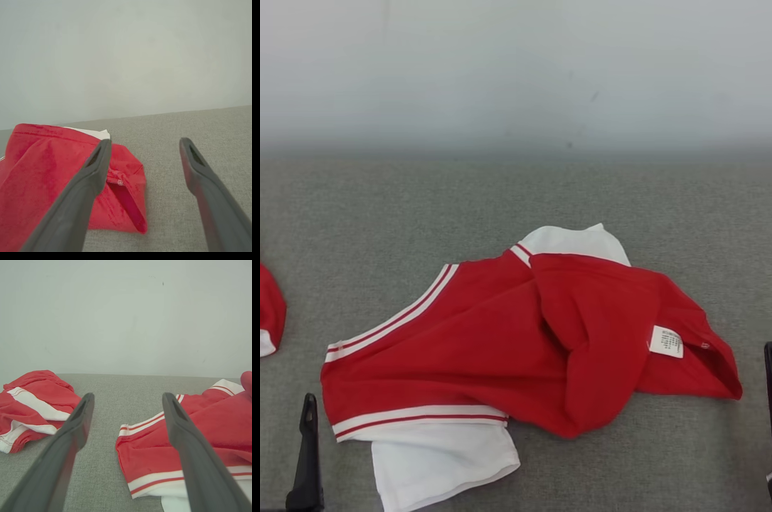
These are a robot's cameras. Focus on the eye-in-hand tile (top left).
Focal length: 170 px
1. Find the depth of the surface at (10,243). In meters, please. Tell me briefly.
Looking through the camera, the surface at (10,243) is about 0.186 meters away.
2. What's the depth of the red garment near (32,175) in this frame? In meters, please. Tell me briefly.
The distance between the lens and the red garment near (32,175) is 0.236 meters.
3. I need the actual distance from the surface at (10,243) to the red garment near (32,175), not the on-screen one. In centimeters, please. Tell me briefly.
Between the surface at (10,243) and the red garment near (32,175), the distance is 7.8 centimeters.
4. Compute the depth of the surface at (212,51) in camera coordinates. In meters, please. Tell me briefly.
The distance between the lens and the surface at (212,51) is 0.466 meters.
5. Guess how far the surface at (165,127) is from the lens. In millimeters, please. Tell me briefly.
Along the camera's viewing axis, the surface at (165,127) is 343 millimeters out.
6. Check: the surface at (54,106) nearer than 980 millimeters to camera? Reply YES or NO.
YES
